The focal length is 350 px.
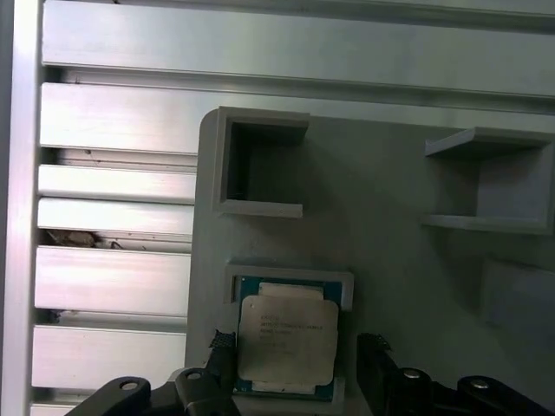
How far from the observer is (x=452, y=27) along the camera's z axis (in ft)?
0.553

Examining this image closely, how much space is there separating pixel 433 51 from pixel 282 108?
0.080 metres

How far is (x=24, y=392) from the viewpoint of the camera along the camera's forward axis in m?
0.169

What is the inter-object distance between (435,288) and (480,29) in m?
0.130

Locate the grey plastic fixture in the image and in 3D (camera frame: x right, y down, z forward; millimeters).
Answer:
(390,261), at (55, 23, 163)

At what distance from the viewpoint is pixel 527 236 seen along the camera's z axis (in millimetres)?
165

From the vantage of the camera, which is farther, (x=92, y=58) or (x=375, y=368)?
(x=92, y=58)

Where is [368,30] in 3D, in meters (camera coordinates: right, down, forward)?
(0.045, -0.089, 0.167)

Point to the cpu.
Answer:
[286, 341]

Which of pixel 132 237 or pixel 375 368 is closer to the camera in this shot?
pixel 375 368

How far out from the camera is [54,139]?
0.544 ft

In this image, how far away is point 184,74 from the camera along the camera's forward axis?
166 mm

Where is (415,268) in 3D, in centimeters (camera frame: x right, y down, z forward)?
(6.7, 2.6, 16.4)

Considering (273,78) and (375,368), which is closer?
(375,368)

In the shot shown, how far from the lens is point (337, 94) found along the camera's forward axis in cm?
16.8

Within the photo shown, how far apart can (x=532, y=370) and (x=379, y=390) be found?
4.19 inches

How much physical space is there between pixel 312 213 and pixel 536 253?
111 millimetres

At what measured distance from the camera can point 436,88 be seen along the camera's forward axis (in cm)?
16.8

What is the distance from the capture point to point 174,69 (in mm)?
166
